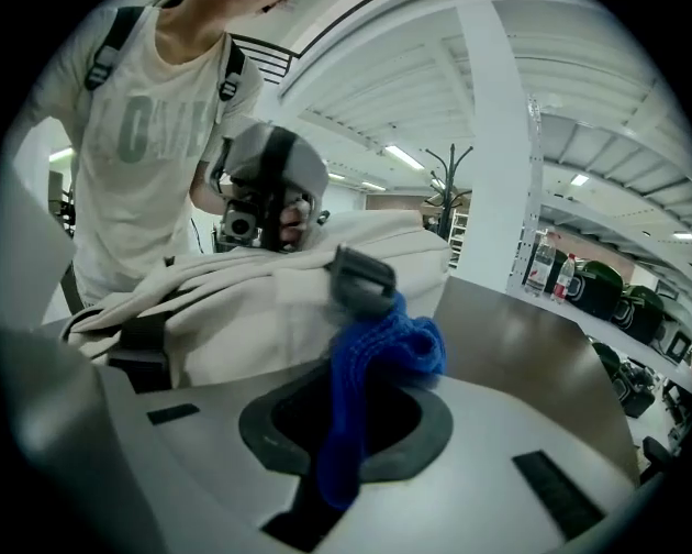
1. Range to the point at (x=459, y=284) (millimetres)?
Depth: 478 millimeters.
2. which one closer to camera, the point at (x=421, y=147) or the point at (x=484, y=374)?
Closer: the point at (x=484, y=374)
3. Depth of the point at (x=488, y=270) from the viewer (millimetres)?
536 millimeters.
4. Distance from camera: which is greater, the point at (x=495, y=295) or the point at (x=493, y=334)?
The point at (x=495, y=295) is more distant.
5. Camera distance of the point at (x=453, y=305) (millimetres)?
348 millimeters from the camera.
